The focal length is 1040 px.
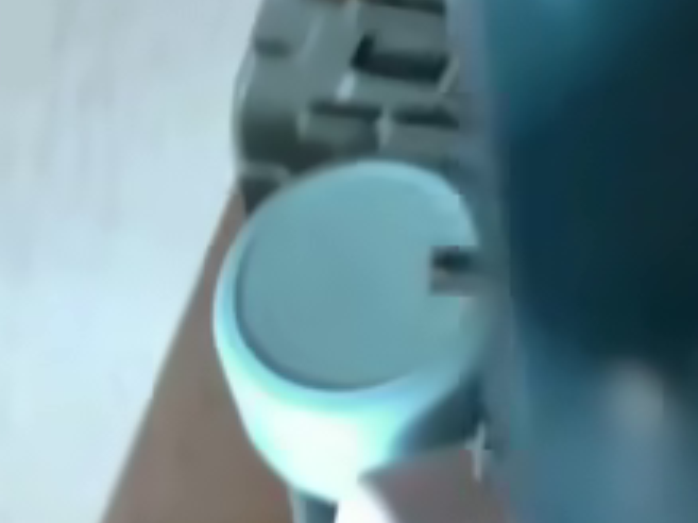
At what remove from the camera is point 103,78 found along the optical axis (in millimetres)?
677

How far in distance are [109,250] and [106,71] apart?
0.193 m

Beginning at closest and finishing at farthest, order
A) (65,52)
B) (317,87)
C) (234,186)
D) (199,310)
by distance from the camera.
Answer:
(317,87), (65,52), (234,186), (199,310)

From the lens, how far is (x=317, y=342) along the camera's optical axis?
0.314 metres

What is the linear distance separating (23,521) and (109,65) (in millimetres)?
706

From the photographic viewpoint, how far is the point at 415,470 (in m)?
0.275

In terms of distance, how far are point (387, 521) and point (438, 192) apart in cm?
11.0

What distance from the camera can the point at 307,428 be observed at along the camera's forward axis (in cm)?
31.2

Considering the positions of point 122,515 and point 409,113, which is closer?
point 409,113

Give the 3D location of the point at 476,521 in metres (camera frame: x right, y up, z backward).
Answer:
(0.033, -0.066, -0.262)

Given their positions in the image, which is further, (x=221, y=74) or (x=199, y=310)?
(x=199, y=310)

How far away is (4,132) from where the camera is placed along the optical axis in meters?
0.704

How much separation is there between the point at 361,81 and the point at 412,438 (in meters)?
0.179

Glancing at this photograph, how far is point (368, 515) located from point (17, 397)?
30.38 inches

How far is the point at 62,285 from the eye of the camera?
2.794 feet

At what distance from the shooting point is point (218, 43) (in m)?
0.669

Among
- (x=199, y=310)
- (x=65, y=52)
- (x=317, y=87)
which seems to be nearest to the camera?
(x=317, y=87)

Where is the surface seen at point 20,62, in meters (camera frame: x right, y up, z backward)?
(-0.200, 0.123, -0.657)

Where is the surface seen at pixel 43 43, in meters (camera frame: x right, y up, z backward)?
(-0.184, 0.133, -0.648)

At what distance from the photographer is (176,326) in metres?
0.926

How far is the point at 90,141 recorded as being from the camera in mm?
722

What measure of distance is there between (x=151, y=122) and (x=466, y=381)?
46.8 centimetres
